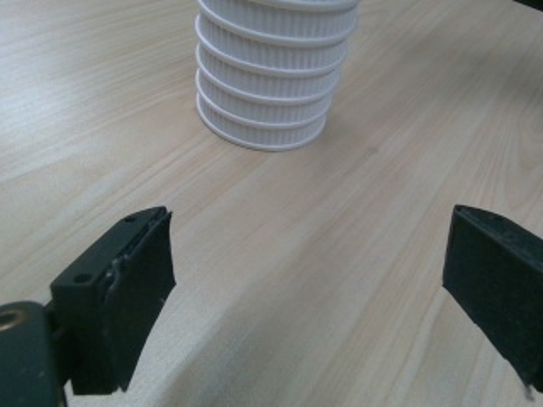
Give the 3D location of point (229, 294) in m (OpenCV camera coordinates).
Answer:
(-0.017, 0.036, 0.146)

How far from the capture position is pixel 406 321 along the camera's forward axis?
15.0 centimetres

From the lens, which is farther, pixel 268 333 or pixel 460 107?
pixel 460 107

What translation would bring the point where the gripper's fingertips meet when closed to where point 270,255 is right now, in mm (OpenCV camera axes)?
(-11, 15, 47)

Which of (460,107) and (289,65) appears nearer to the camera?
(289,65)

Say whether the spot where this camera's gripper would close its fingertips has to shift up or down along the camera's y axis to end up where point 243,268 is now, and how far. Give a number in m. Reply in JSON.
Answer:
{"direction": "down", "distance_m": 0.020}

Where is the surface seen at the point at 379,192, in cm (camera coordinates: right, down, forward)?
(5.7, -0.6, 19.5)

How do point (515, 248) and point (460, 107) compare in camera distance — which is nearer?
point (515, 248)

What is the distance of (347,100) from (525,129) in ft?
0.429

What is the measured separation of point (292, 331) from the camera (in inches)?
5.53

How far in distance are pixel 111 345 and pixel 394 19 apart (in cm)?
37.5

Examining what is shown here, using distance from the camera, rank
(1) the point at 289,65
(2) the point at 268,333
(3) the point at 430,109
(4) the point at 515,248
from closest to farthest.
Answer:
(4) the point at 515,248, (2) the point at 268,333, (1) the point at 289,65, (3) the point at 430,109

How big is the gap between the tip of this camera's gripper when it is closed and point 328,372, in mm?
58

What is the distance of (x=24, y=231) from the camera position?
5.93 inches

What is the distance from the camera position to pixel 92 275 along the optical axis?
0.065 meters

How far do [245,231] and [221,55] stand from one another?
81 mm

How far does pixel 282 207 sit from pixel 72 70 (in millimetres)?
158

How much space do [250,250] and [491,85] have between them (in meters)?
0.254

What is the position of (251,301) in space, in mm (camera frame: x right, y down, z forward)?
(-8, 39, 146)

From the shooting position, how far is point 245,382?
0.416 feet

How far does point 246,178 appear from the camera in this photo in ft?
0.616

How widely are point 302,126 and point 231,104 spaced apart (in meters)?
0.039

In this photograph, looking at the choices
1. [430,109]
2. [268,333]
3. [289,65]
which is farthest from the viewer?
[430,109]

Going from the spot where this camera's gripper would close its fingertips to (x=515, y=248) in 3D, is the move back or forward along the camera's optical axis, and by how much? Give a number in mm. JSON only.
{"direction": "back", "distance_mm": 42}

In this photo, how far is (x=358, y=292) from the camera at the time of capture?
6.12 inches

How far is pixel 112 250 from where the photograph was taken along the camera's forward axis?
7.3cm

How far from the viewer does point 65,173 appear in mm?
173
